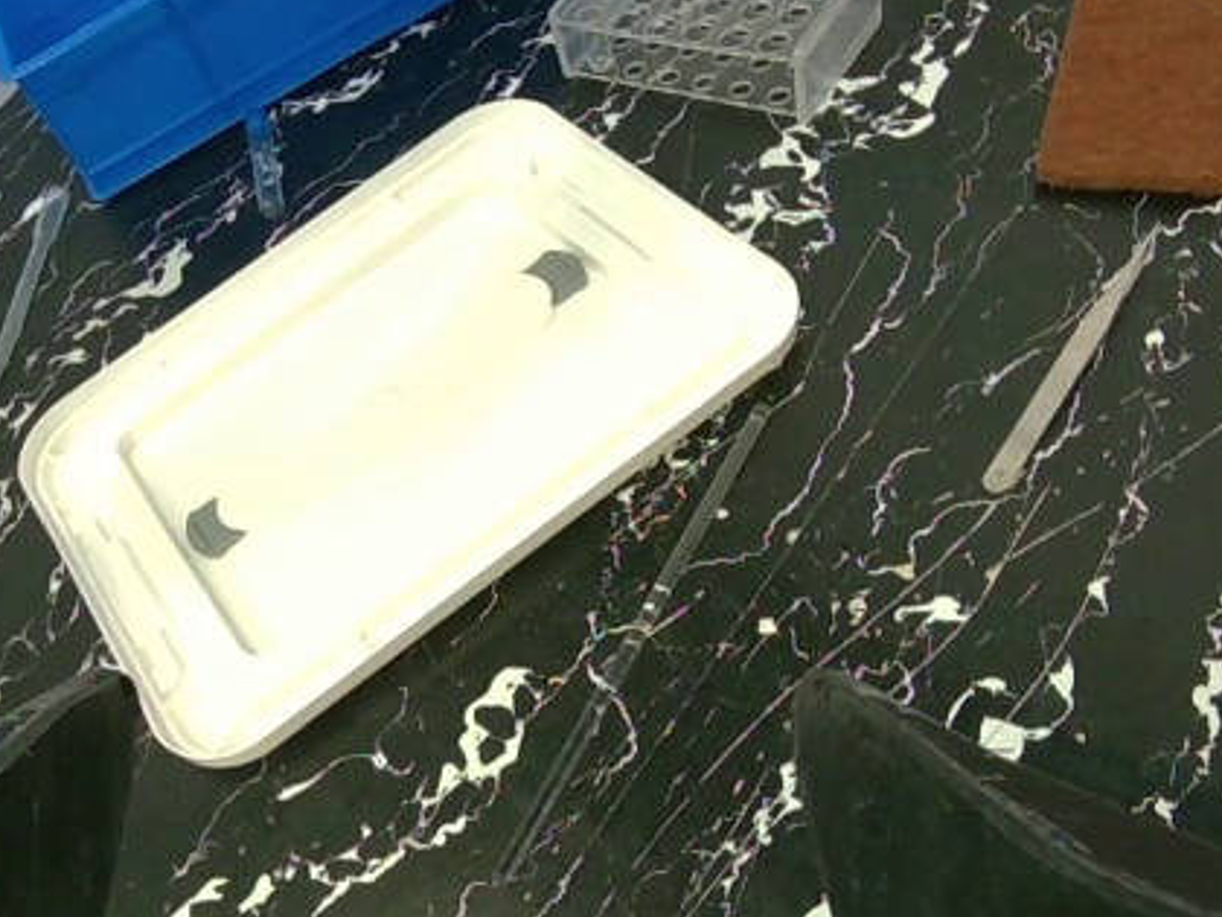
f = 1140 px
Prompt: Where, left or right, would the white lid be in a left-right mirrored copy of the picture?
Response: right

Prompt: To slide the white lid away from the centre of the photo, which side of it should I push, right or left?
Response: right

